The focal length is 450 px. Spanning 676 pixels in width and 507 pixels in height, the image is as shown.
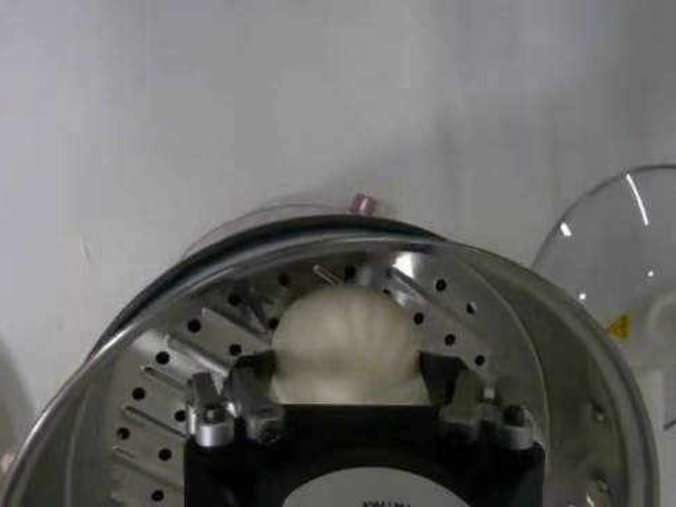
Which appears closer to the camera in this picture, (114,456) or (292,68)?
(114,456)

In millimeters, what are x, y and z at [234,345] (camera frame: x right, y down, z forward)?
(-56, 49, 241)

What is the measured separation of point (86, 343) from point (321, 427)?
0.946ft

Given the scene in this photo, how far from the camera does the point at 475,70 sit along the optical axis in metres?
0.402

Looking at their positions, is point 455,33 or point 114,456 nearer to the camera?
point 114,456

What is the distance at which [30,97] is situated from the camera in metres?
0.324

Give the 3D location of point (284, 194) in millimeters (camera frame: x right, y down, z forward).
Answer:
(-45, -49, 380)

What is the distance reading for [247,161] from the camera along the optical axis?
36.8cm

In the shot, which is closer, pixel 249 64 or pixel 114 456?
pixel 114 456

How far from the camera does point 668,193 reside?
0.469m

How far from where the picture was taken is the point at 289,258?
0.569 feet

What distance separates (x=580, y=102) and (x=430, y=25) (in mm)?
165

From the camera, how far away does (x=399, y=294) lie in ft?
0.838

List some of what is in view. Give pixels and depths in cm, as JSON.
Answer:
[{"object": "baozi", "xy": [340, 345], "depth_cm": 22.6}]

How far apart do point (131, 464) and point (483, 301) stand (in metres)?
0.215

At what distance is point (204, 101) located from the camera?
0.353 meters

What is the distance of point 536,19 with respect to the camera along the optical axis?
407mm

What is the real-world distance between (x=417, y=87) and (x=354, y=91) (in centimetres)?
5.7
